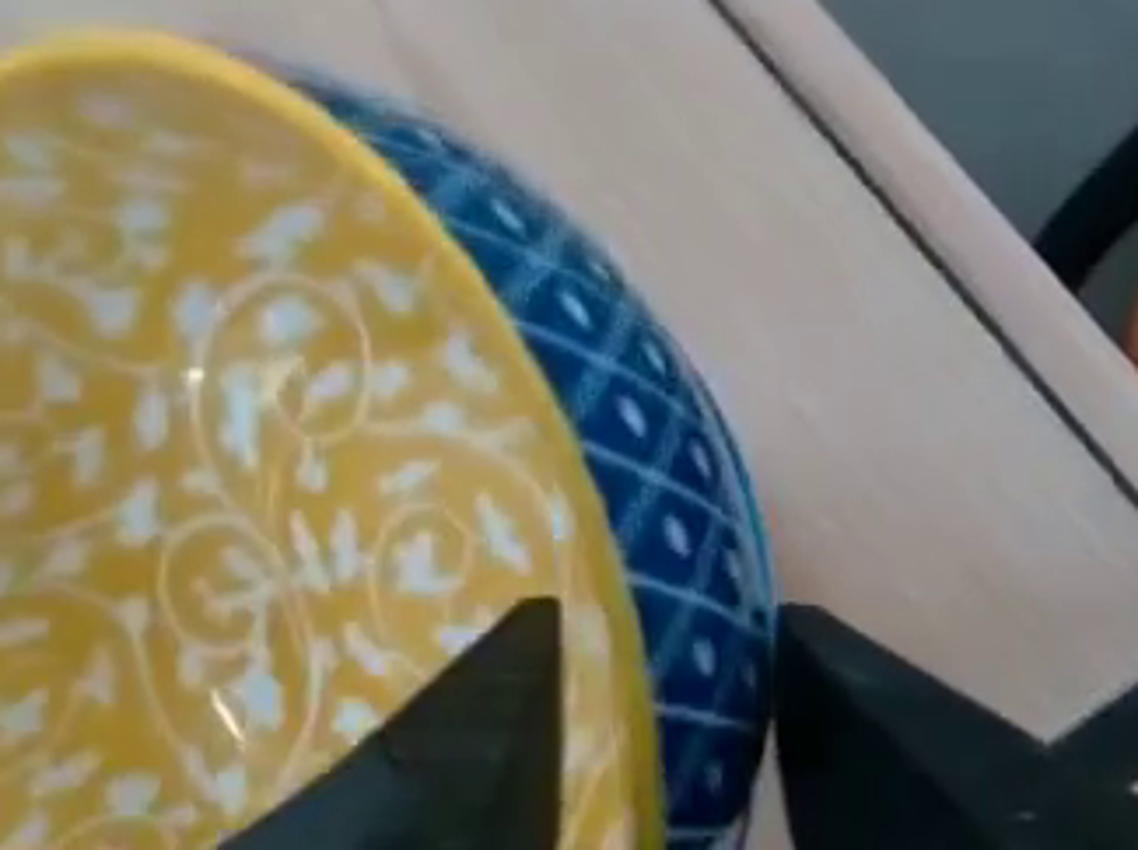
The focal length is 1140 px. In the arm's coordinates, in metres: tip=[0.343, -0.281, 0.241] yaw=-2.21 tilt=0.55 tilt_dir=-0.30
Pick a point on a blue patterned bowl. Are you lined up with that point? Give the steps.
Blue patterned bowl: pixel (681, 487)
Spot straight below the gripper: (677, 651)
Gap right in the picture ≈ 0.001 m
Gap up in the picture ≈ 0.015 m
Picture right, in the arm's axes = (cos(yaw), sin(yaw)) = (cos(-2.21), sin(-2.21)) = (-0.597, -0.803)
Picture up, in the arm's axes = (-sin(yaw), cos(yaw)) = (0.803, -0.597)
Move = gap right · picture right + gap up · picture up = 0.001 · (-0.597, -0.803) + 0.015 · (0.803, -0.597) = (0.011, -0.010) m
New position = tip + move = (0.343, -0.281) + (0.011, -0.010) = (0.354, -0.291) m
Distance to move = √(0.011² + (-0.010)²) = 0.015 m
Lined up (within 0.02 m)? 0.015 < 0.02, so yes
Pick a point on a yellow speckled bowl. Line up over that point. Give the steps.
Yellow speckled bowl: pixel (190, 487)
Spot straight below the gripper: (677, 651)
Gap right in the picture ≈ -0.078 m
Gap up in the picture ≈ 0.023 m
Picture right, in the arm's axes = (cos(yaw), sin(yaw)) = (cos(-2.21), sin(-2.21)) = (-0.597, -0.803)
Picture up, in the arm's axes = (-sin(yaw), cos(yaw)) = (0.803, -0.597)
Move = gap right · picture right + gap up · picture up = -0.078 · (-0.597, -0.803) + 0.023 · (0.803, -0.597) = (0.065, 0.049) m
New position = tip + move = (0.343, -0.281) + (0.065, 0.049) = (0.408, -0.232) m
Distance to move = √(0.065² + 0.049²) = 0.081 m
Already lined up (within 0.02 m)? 0.081 ≥ 0.02, so no
